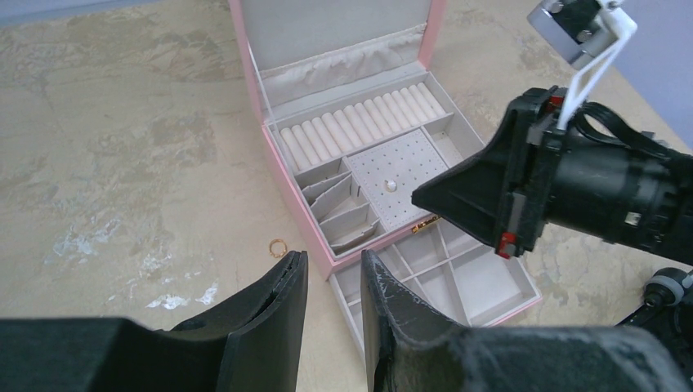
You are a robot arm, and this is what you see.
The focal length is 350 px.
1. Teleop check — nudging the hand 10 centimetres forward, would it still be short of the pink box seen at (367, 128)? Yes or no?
Yes.
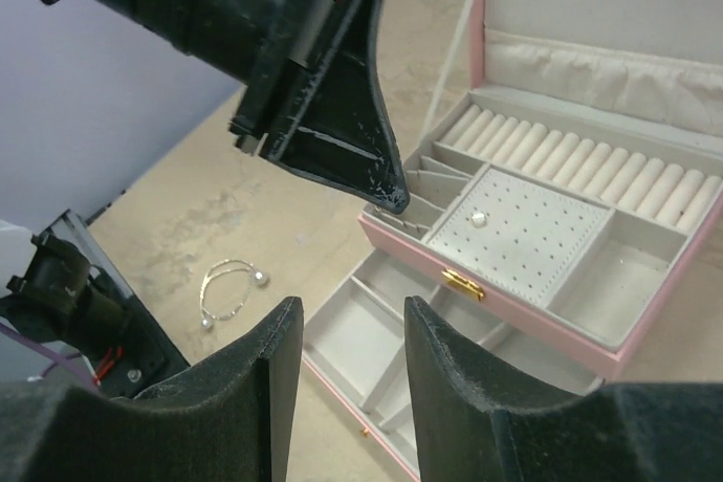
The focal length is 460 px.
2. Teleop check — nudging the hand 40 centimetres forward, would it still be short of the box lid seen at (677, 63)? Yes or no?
No.
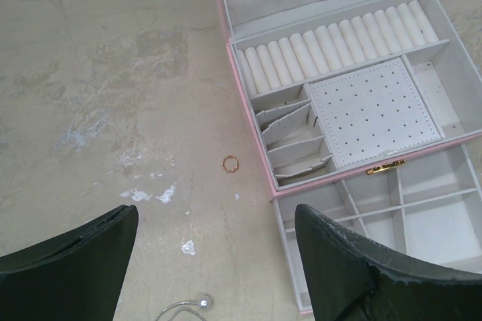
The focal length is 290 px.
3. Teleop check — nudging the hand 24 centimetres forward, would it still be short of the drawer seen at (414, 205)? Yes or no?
No.
